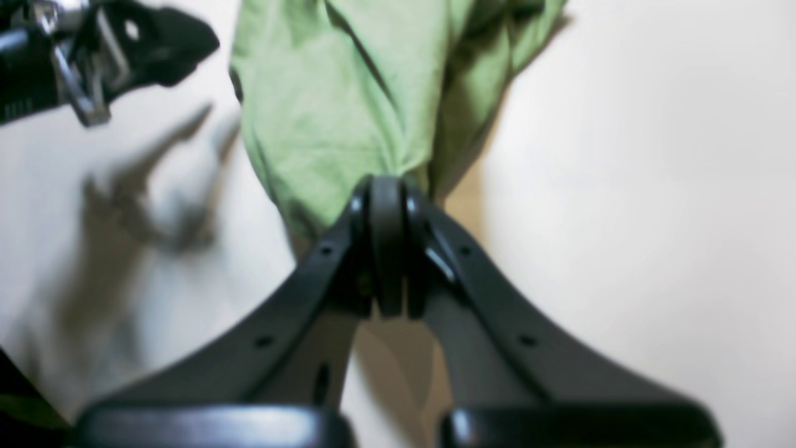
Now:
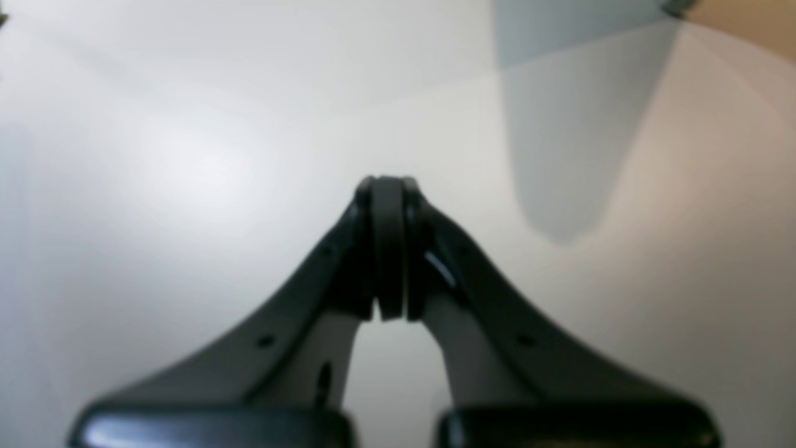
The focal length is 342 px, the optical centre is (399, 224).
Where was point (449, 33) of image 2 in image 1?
out of view
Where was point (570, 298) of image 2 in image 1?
out of view
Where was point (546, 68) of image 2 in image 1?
out of view
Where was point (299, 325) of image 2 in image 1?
on the gripper
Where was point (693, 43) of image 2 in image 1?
out of view
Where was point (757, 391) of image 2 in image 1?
out of view
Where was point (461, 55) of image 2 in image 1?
out of view
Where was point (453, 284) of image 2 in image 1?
on the gripper
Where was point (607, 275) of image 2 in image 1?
out of view
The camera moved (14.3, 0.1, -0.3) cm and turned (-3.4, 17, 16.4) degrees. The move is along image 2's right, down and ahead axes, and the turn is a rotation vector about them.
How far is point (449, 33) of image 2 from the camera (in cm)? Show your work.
Match in image 1: out of view, so can't triangulate
Depth ≈ 29.5 cm
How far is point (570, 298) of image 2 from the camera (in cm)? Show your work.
Match in image 1: out of view, so can't triangulate
Depth ≈ 23.5 cm
